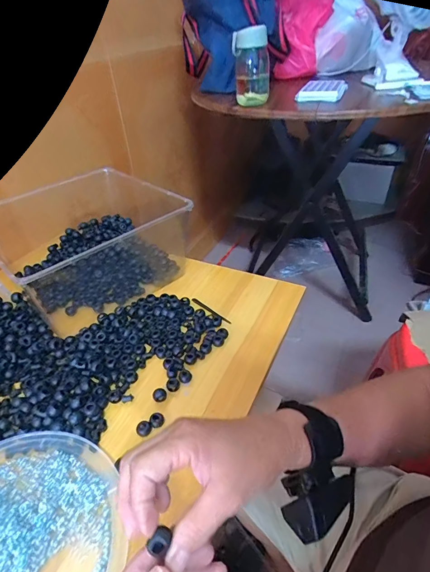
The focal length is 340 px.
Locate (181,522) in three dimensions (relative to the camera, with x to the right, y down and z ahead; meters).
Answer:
(-0.022, 0.159, 0.228)

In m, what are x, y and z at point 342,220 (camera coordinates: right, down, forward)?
(0.568, -0.292, 1.519)

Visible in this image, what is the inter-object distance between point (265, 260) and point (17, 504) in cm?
132.3

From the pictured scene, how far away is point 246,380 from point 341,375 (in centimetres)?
63.7

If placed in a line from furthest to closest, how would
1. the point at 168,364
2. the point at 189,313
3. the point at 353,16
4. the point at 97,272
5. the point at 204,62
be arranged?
1. the point at 204,62
2. the point at 353,16
3. the point at 97,272
4. the point at 189,313
5. the point at 168,364

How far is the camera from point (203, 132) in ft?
3.862

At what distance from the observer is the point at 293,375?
102.8 cm

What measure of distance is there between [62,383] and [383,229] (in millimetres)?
1494

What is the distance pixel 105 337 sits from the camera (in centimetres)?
51.8

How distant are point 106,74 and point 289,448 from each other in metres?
0.896

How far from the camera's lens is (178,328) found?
1.772 feet

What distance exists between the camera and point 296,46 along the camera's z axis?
2.697 ft

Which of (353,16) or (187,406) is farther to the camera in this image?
(353,16)

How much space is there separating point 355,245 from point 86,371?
1346 millimetres

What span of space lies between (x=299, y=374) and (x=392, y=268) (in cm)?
67.9

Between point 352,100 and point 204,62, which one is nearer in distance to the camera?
point 352,100

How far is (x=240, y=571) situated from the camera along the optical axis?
67.1 cm

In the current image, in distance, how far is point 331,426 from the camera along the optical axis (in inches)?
11.55

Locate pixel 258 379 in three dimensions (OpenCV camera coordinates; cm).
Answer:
(6.0, 13.0, 47.2)

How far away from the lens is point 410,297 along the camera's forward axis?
139.2 centimetres

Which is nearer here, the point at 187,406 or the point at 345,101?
the point at 187,406

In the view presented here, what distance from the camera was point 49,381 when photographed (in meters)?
0.470

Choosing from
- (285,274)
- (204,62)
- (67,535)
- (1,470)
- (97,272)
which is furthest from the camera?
(285,274)
